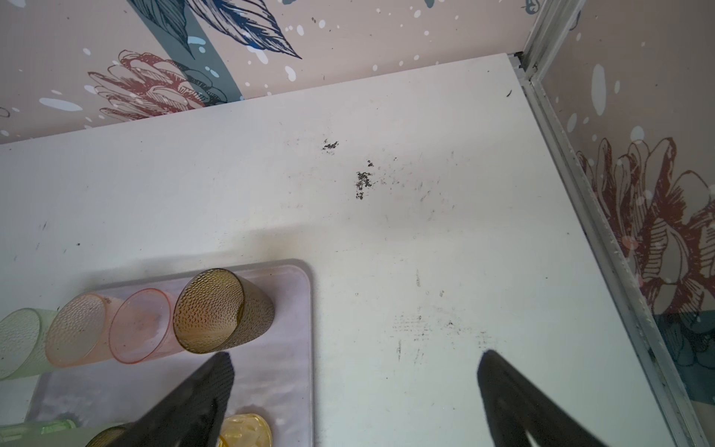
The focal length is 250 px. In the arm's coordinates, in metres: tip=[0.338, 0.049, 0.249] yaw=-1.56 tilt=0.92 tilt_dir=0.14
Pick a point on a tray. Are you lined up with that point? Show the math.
Tray: at (105, 392)
Going straight down, the gripper lands at: (386, 350)
Offset right in the picture ≈ -0.373 m
Offset up in the picture ≈ -0.046 m
Picture right, in the arm's axes = (cos(yaw), sin(yaw)) = (cos(-1.56), sin(-1.56)) = (0.011, -1.000)
Picture up, in the arm's axes = (-sin(yaw), cos(yaw)) = (1.000, 0.011)
Move = offset right × picture right + offset up × picture up = -0.373 × (0.011, -1.000) + (-0.046) × (1.000, 0.011) = (-0.050, 0.372) m
Target = tip + move = (0.338, 0.049) + (-0.050, 0.372) = (0.288, 0.421) m
Distance to move = √((-0.050)² + 0.372²) = 0.375 m
Lined up (within 0.02 m)? 0.375 ≥ 0.02, so no
